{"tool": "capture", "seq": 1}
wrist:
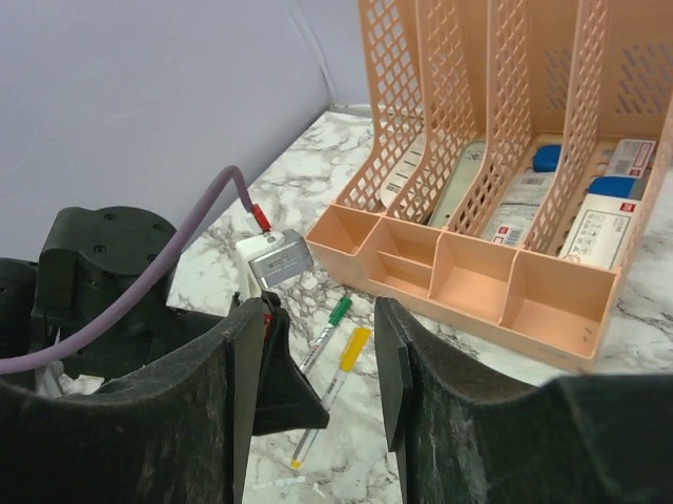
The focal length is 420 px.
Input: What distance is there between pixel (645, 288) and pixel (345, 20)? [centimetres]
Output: 60.9
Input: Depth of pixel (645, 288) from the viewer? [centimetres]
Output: 40.9
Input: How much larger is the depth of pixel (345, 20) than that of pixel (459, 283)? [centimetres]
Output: 24.6
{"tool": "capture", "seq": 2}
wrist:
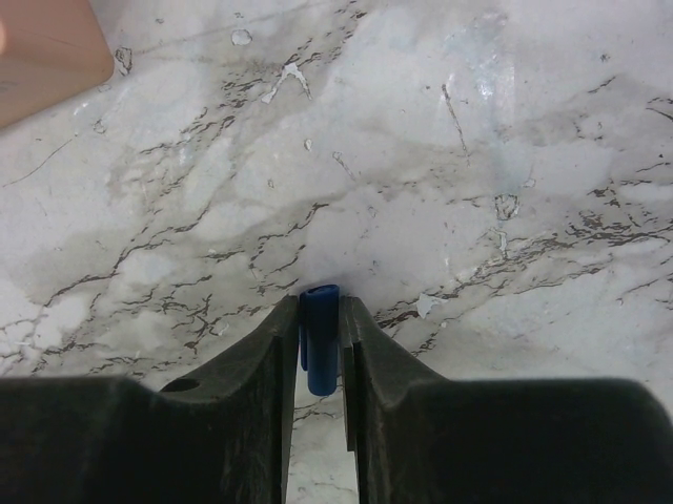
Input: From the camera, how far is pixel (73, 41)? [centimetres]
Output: 12.1
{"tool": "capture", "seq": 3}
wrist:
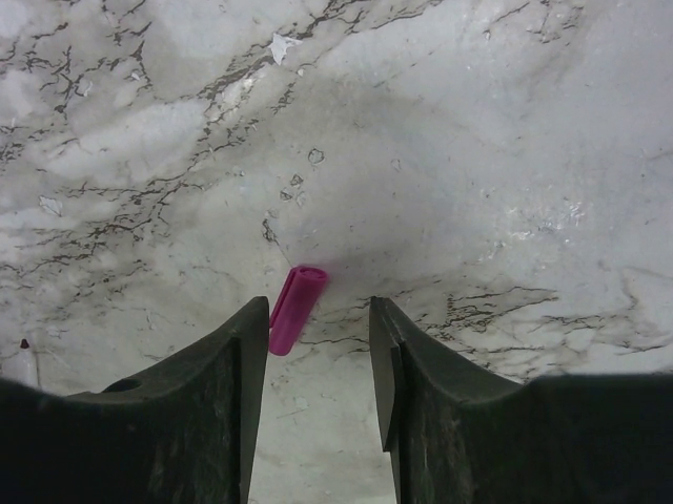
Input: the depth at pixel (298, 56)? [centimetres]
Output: 13.7
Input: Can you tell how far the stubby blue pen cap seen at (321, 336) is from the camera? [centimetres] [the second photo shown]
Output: 14.5
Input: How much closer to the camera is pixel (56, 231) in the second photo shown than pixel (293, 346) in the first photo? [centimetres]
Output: 37.4
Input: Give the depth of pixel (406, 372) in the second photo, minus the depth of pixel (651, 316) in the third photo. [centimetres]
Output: -6.7
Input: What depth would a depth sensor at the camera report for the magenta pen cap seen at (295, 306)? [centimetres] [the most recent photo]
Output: 16.4
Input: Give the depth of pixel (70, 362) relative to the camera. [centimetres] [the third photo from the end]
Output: 26.1
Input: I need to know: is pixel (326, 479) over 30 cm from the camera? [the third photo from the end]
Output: Yes
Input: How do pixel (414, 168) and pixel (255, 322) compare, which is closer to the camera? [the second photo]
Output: pixel (414, 168)
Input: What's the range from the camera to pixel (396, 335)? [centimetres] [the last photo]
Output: 10.3
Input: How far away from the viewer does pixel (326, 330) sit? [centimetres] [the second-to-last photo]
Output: 14.5
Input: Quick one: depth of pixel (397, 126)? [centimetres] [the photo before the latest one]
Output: 13.4
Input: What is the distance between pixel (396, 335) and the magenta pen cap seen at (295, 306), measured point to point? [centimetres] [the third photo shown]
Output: 6.8
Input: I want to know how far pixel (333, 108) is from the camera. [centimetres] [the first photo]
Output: 89.5
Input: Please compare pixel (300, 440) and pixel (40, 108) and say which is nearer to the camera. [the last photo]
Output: pixel (40, 108)
